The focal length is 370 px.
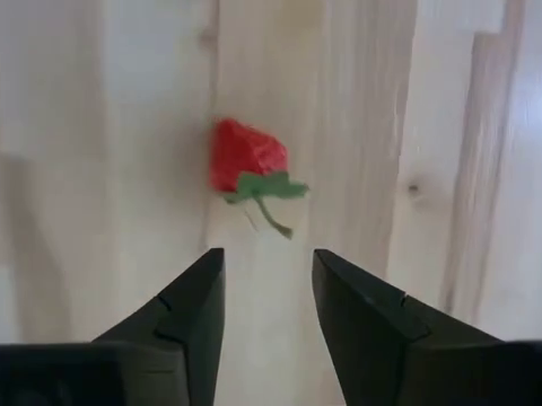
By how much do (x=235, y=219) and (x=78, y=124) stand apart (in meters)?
0.088

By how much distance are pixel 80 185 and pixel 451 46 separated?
0.196 metres

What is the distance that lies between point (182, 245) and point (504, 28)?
0.651 ft

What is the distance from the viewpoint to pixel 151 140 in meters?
0.172

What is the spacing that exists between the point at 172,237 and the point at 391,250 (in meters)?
0.125

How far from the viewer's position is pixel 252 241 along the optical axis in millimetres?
199

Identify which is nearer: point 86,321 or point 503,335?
point 86,321

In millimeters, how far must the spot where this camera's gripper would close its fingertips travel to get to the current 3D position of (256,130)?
90

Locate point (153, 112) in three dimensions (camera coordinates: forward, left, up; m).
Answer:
(0.169, 0.055, 0.043)

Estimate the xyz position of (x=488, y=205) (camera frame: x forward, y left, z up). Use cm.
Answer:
(22.4, -12.7, -0.2)

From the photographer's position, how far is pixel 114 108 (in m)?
0.165

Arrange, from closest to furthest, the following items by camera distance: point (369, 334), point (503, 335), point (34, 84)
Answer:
point (369, 334), point (34, 84), point (503, 335)

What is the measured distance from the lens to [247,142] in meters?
0.165

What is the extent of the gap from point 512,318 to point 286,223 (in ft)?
0.561

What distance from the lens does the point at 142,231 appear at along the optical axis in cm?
18.4

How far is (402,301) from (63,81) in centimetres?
16.1

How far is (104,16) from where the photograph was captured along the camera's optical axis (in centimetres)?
15.3

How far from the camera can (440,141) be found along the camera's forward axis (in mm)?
206

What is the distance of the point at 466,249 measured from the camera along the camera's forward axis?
230 millimetres

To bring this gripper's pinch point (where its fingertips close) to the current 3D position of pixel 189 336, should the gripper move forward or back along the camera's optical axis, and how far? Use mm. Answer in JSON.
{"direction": "back", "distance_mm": 51}

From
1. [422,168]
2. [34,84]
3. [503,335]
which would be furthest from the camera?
[503,335]

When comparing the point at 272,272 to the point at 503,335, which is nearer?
the point at 272,272

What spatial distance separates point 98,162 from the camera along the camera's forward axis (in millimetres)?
170

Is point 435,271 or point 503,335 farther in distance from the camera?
point 503,335

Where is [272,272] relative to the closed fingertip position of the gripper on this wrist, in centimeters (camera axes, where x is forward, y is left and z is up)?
(9.7, 0.1, -2.0)

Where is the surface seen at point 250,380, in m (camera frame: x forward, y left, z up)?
(0.225, 0.013, -0.109)

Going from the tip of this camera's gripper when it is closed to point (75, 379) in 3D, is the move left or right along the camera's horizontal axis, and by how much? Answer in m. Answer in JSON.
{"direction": "left", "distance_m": 0.021}
